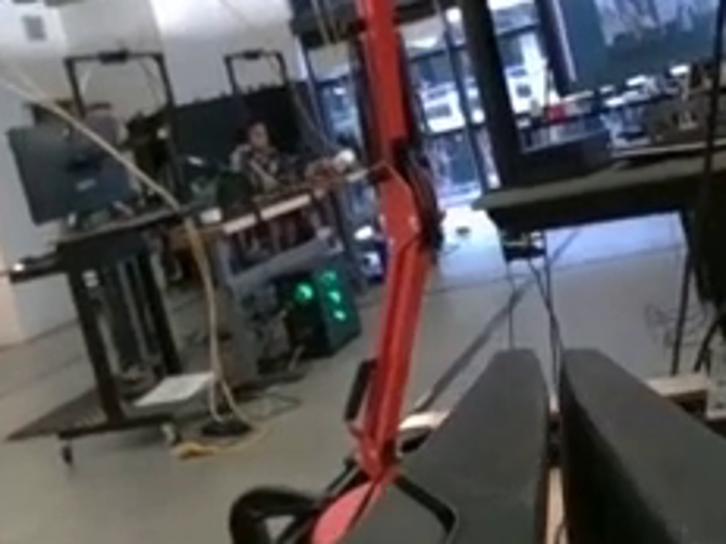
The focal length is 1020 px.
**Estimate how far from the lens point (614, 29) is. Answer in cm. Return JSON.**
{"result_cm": 142}

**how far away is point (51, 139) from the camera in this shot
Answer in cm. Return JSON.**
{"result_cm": 472}

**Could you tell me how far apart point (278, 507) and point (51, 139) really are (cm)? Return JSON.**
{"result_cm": 421}

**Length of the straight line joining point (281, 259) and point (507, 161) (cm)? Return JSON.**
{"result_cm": 376}

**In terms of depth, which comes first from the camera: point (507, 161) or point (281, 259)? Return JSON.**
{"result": "point (507, 161)"}

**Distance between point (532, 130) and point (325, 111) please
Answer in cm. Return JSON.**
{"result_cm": 437}

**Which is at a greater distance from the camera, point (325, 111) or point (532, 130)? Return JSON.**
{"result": "point (325, 111)"}

